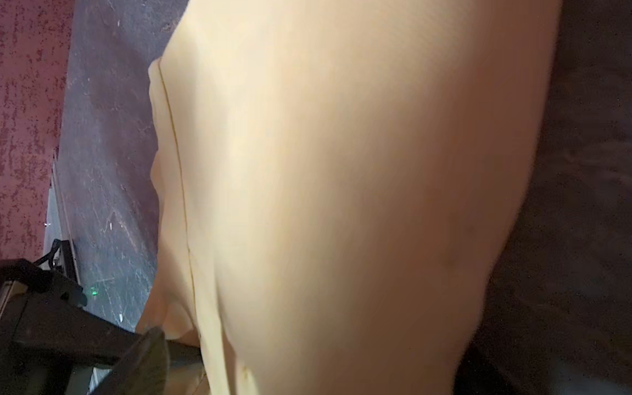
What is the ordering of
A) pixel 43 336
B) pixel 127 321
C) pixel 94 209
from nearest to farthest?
pixel 43 336 → pixel 127 321 → pixel 94 209

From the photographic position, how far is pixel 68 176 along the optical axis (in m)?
0.545

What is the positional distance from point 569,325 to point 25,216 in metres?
0.873

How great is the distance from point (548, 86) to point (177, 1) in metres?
0.222

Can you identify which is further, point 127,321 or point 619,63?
point 127,321

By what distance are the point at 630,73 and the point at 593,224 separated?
28 mm

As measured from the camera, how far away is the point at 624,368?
0.078 metres

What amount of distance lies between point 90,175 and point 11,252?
1.555ft

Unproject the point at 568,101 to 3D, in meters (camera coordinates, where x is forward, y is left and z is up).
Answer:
(0.079, -0.053, 0.019)

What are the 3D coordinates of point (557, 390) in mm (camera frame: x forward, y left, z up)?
(87, -51, -37)

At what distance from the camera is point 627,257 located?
0.248 feet

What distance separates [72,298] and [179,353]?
9.4 cm

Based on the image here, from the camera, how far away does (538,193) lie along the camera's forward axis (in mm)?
85

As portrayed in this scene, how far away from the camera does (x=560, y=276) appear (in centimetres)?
8.4

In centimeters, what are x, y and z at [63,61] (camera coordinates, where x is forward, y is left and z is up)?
(58.0, 43.0, 21.6)

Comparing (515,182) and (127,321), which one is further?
(127,321)

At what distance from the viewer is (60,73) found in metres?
0.586

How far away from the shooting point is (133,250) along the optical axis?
12.02 inches

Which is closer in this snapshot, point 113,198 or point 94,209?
point 113,198

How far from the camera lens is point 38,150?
0.639 meters

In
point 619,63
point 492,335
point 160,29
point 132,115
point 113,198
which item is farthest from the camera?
point 113,198

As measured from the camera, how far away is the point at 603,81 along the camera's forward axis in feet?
0.243

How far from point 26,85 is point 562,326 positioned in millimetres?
743
